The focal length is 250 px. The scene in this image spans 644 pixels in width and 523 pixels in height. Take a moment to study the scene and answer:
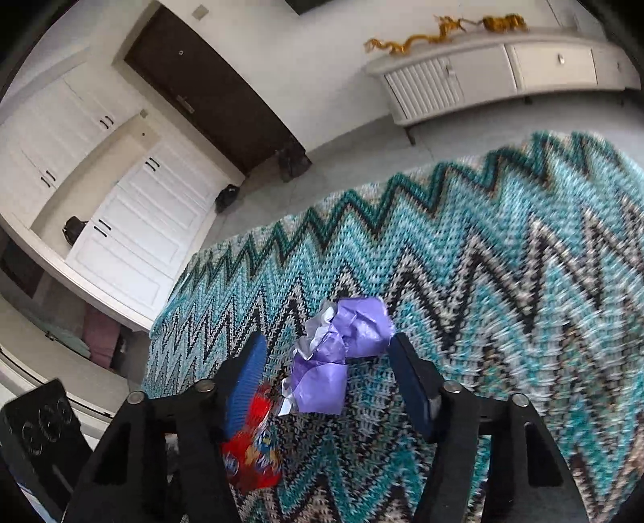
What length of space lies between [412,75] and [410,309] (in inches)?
40.80

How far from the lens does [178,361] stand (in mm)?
244

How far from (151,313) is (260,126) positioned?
1757 mm

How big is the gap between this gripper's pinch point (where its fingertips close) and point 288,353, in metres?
0.05

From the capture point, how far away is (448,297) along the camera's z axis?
120 millimetres

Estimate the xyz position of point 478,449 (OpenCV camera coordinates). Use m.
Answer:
(0.066, 0.077, 0.072)

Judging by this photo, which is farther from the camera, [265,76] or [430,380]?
[265,76]

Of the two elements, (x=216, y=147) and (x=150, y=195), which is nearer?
(x=150, y=195)

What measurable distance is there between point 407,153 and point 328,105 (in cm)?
54.2

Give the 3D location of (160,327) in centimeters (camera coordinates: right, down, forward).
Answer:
(-25.6, 8.2, 31.5)

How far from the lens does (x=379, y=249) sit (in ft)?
0.54

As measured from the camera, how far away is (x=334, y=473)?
0.10m

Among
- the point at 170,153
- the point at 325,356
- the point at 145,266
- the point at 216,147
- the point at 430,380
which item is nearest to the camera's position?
the point at 430,380

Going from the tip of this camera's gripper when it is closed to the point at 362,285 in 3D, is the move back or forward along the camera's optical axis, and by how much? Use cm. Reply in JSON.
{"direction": "forward", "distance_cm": 2.8}

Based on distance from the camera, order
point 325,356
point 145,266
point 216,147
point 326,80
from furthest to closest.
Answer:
1. point 216,147
2. point 145,266
3. point 326,80
4. point 325,356

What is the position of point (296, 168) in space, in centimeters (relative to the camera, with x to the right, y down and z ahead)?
(-19.2, -67.3, 148.1)

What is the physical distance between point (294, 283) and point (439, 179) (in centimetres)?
13.7

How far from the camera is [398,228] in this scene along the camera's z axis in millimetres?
164

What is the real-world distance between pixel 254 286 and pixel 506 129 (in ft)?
3.73

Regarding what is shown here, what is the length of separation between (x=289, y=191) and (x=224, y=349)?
1.38 meters

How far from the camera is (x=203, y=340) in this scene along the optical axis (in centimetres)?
23.3

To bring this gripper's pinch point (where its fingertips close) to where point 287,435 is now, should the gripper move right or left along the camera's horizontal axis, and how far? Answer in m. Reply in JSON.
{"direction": "left", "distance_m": 0.025}

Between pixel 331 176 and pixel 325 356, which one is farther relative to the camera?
pixel 331 176

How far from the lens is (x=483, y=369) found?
0.09 metres

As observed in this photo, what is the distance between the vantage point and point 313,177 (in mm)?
1356

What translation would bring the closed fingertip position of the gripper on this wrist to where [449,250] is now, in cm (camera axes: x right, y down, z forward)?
(7.1, -5.0, 0.3)

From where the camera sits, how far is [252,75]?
3.280ft
